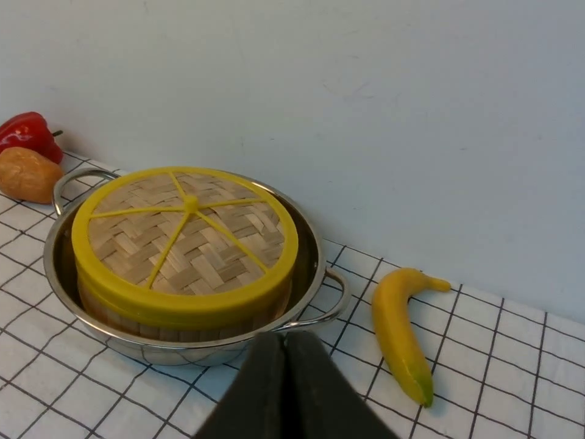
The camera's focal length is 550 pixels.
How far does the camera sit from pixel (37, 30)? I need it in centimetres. 70.3cm
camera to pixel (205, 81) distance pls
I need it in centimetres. 65.5cm
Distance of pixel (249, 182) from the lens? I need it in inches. 24.7in
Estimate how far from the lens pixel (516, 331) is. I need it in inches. 24.5in
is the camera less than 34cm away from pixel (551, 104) no
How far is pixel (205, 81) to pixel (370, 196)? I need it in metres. 0.239m
